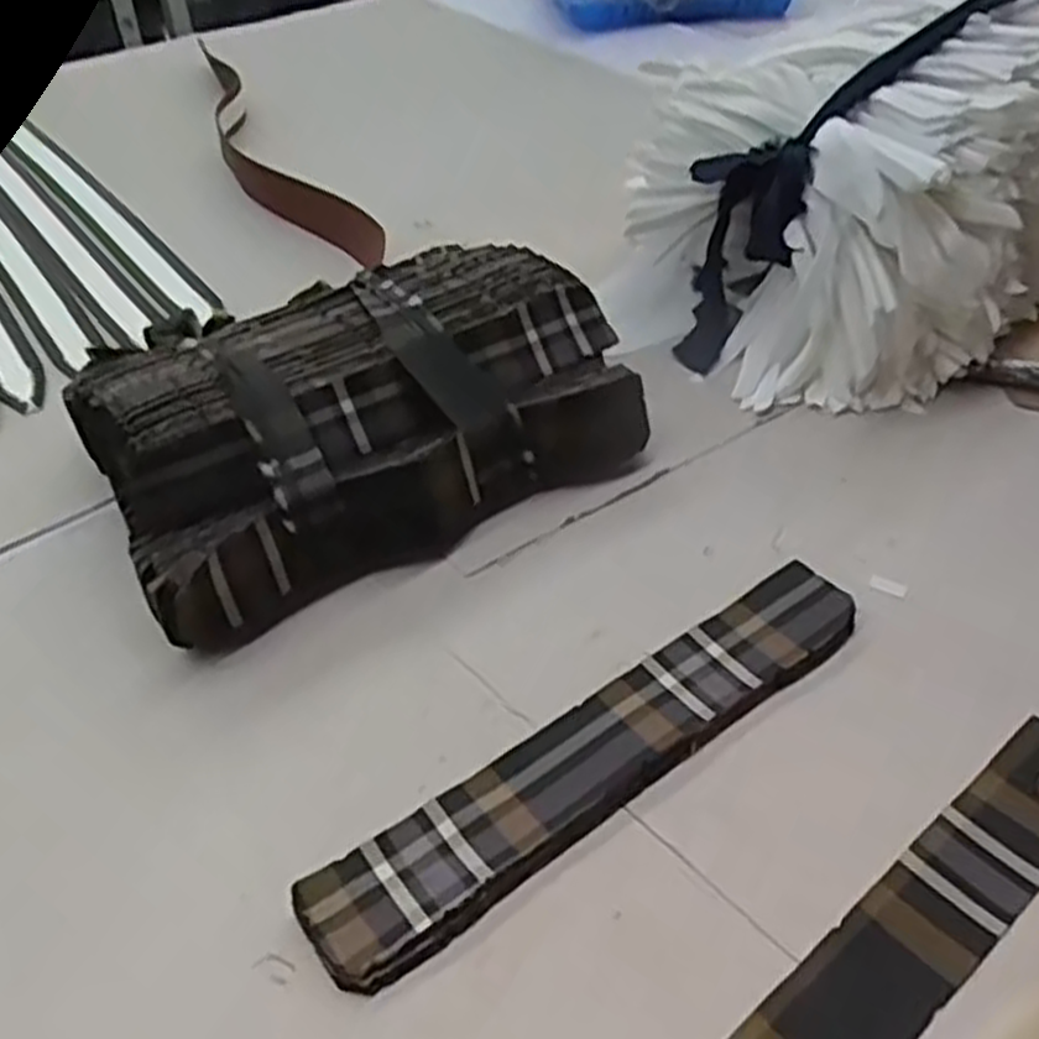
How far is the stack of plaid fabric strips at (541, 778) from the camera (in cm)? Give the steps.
Opposite edges: (315, 951), (854, 602)
Actual span ≈ 25.5 cm
Span in the image = √((854 − 315)² + (951 − 602)²) = 642 px
Focal length ≈ 990 px
Distance from the camera = focal length × actual span ÷ span in the image = 990 × 25.5 ÷ 642 = 39.3 cm
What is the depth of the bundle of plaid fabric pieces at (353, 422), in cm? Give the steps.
Opposite edges: (124, 525), (612, 326)
Actual span ≈ 28.2 cm
Span in the image = √((612 − 124)² + (525 − 326)²) = 527 px
Distance from the camera = focal length × actual span ÷ span in the image = 990 × 28.2 ÷ 527 = 53.0 cm
